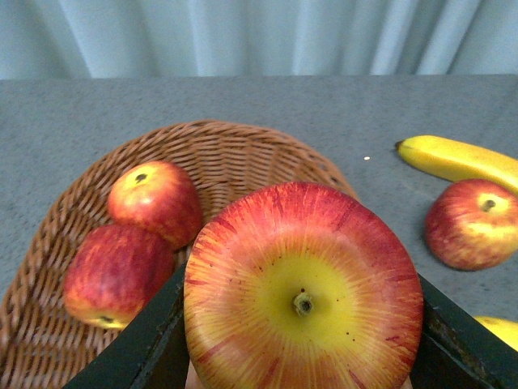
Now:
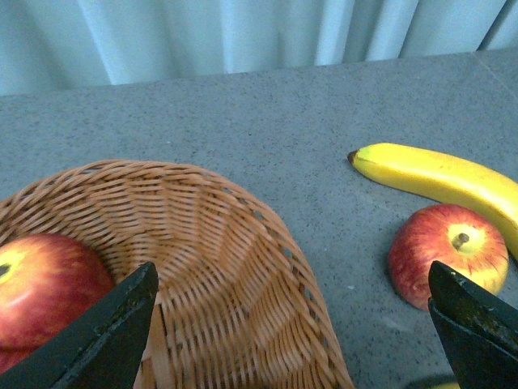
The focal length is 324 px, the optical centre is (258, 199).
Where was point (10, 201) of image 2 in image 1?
[138, 140]
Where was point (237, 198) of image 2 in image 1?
[308, 155]
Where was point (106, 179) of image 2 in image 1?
[206, 133]
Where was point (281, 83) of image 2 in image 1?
[339, 86]
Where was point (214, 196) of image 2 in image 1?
[289, 152]
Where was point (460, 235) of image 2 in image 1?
[488, 201]
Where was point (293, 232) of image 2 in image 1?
hidden
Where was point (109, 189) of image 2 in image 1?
[207, 141]
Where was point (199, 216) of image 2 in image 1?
[273, 170]
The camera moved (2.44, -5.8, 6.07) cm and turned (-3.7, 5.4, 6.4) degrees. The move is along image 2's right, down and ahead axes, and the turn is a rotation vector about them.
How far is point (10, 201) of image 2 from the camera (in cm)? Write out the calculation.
Match in image 1: (138, 140)
Lens distortion: small
With the camera's turn undone = (138, 140) rotated by (3.7, -5.4, -6.4) degrees = (93, 132)
Disparity in x = 93 - 10 = 83 px
Pixels from centre = 93 - 258 = -165 px
Depth = (focal length * move right - pixels from centre * move ahead) / disparity = (324 * 2.44 - (-165) * 6.07) / 83 = (790.56 - (-1001.55)) / 83 = 1792.11 / 83 = 21.6 cm
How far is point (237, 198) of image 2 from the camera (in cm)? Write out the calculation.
Match in image 1: (308, 155)
Lens distortion: small
With the camera's turn undone = (308, 155) rotated by (3.7, -5.4, -6.4) degrees = (271, 130)
Disparity in y = 130 - 198 = -68 px
Pixels from centre = 130 - 199 = -69 px
Depth = (focal length * move down - pixels from centre * move ahead) / disparity = (324 * (-5.8) - (-69) * 6.07) / (-68) = (-1879.2 - (-418.83)) / (-68) = -1460.37 / (-68) = 21.5 cm
